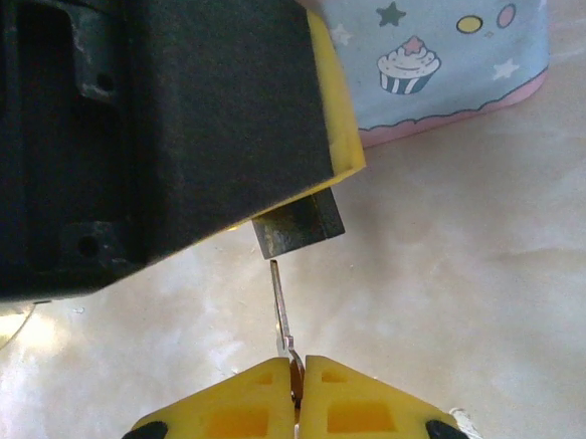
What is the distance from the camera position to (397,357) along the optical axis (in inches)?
4.25

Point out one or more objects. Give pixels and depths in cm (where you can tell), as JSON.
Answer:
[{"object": "small dark boxy padlock", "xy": [300, 229], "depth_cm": 10.2}, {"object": "thin dull-metal key", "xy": [281, 306]}]

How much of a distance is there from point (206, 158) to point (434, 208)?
8.3cm

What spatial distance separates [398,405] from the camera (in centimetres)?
6.8

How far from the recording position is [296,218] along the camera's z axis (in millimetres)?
102

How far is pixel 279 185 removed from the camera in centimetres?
7.0

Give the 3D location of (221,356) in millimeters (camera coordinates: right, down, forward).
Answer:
(-25, 48, 139)

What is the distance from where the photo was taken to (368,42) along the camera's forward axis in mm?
97

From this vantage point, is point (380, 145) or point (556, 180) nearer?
point (556, 180)

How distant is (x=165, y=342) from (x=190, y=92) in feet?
0.40

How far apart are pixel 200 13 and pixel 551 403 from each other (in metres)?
0.11

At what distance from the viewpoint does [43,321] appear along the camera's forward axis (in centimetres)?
20.8

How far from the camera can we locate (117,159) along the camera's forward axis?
6.3 centimetres

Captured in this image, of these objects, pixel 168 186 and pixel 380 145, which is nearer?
pixel 168 186

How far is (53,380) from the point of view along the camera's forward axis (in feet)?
0.60

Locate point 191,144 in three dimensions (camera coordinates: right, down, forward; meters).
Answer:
(-0.015, -0.011, 0.060)

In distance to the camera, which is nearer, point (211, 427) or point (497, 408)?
point (211, 427)
